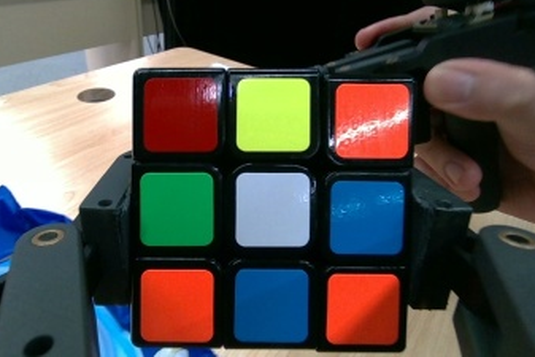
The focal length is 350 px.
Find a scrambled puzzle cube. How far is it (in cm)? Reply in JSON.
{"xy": [273, 151], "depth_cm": 7.3}
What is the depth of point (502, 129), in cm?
14.9
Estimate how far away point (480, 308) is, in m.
0.060
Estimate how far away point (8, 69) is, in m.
1.678
